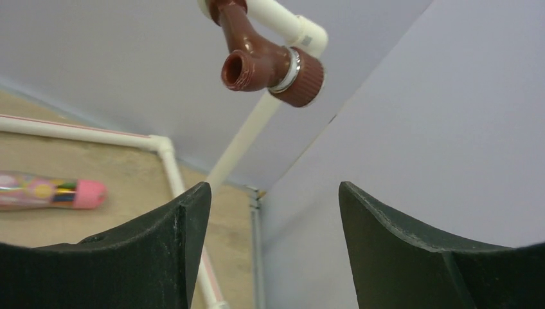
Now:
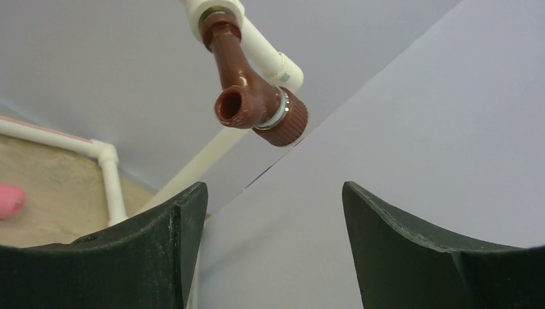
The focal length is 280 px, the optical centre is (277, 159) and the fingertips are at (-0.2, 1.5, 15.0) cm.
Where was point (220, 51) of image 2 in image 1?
[226, 23]
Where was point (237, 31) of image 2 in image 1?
[241, 0]
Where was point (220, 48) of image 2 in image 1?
[226, 19]
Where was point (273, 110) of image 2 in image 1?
[283, 71]
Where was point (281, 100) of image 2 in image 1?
[290, 59]
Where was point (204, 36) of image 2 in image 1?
[211, 11]
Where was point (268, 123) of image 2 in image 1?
[282, 84]
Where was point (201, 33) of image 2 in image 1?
[208, 9]
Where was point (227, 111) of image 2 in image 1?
[232, 76]
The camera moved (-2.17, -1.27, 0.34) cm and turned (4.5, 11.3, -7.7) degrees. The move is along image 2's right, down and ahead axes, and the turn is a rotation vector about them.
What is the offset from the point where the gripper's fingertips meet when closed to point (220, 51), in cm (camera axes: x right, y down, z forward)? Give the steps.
In image 1: (226, 23)
Lens distortion: small
With the camera's turn undone = (226, 23) rotated by (-4.5, -11.3, 7.7) degrees = (187, 34)
Parallax in x = 187 − 220 = -33 px
Pixels from centre = 187 − 277 = -90 px
Depth = (focal length × move right − pixels from centre × move ahead) ÷ parallax = (280 × (-2.17) − (-90) × 0.34) ÷ (-33) = (-607.6 − (-30.6)) ÷ (-33) = -577 ÷ (-33) = 17.5 cm
Right of the camera = (x − centre x) × depth ÷ focal length = (220 − 277) × 17.5 ÷ 280 = -3.6 cm
Down from the camera = (y − centre y) × depth ÷ focal length = (51 − 159) × 17.5 ÷ 280 = -6.8 cm
From the fingertips = (right, down, depth) − fingertips = (-3.6, -6.8, 17.5) − (-0.2, 1.5, 15.0) = (-3.4, -8.3, 2.5) cm
Between the fingers? no
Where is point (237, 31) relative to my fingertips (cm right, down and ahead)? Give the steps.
In image 1: (241, 0)
Lens distortion: small
With the camera's turn undone = (241, 0) rotated by (-4.5, -11.3, 7.7) degrees = (206, 16)
Parallax in x = 206 − 237 = -31 px
Pixels from centre = 206 − 277 = -71 px
Depth = (focal length × move right − pixels from centre × move ahead) ÷ parallax = (280 × (-2.17) − (-71) × 0.34) ÷ (-31) = (-607.6 − (-24.14)) ÷ (-31) = -583.46 ÷ (-31) = 18.8 cm
Right of the camera = (x − centre x) × depth ÷ focal length = (237 − 277) × 18.8 ÷ 280 = -2.7 cm
Down from the camera = (y − centre y) × depth ÷ focal length = (31 − 159) × 18.8 ÷ 280 = -8.6 cm
From the fingertips = (right, down, depth) − fingertips = (-2.7, -8.6, 18.8) − (-0.2, 1.5, 15.0) = (-2.5, -10.1, 3.8) cm
Between the fingers? no
